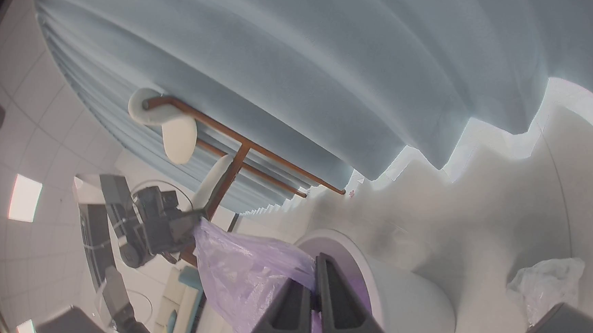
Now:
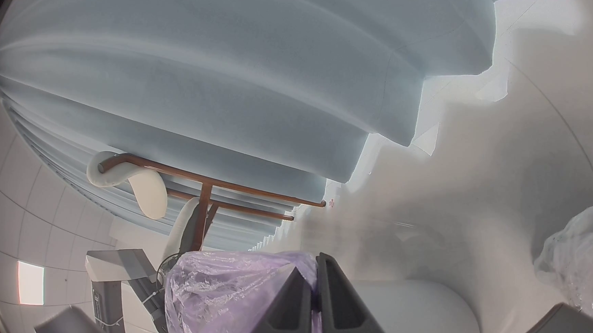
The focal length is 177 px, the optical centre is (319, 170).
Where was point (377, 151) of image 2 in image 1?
[408, 162]
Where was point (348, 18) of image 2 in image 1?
[431, 52]
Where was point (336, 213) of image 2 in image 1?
[353, 203]
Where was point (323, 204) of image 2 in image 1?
[343, 192]
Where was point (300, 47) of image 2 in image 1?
[388, 65]
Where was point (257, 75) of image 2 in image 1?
[350, 78]
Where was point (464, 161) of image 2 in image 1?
[479, 196]
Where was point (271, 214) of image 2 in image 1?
[286, 186]
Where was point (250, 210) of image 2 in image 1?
[269, 177]
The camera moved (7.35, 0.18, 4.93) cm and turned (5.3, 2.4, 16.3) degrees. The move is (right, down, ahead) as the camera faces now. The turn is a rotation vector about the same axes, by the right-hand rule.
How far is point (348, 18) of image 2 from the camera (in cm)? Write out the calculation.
Match in image 1: (431, 52)
Lens distortion: too large to triangulate
Depth ≈ 20.0 cm
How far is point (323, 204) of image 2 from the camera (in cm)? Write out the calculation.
Match in image 1: (343, 192)
Lens distortion: small
Corrected for the turn = (343, 192) rotated by (-5.3, -2.4, -16.3) degrees = (343, 202)
Parallax in x = 343 - 323 = 20 px
Pixels from centre = 343 - 319 = 24 px
Depth = (focal length · move right - pixels from centre · move ahead) / parallax = (177 · 7.35 - 24 · 4.93) / 20 = (1300.95 - 118.32) / 20 = 1182.63 / 20 = 59.1 cm
